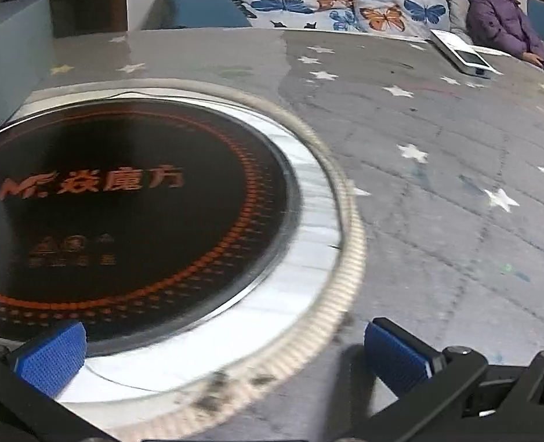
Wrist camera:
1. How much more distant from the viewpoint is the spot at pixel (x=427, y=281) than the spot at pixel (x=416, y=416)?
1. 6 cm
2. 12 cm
2. 12 cm
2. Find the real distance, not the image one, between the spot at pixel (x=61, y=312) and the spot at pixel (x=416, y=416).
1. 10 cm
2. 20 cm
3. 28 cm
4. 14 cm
4. 14 cm
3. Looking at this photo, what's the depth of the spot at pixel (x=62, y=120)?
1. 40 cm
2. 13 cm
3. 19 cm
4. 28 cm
4. 28 cm
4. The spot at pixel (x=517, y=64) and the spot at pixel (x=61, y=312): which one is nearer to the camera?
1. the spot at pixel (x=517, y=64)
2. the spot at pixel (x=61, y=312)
2. the spot at pixel (x=61, y=312)
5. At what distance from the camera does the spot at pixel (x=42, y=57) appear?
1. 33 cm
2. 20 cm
1. 33 cm
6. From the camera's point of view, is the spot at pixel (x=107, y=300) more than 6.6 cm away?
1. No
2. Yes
2. Yes
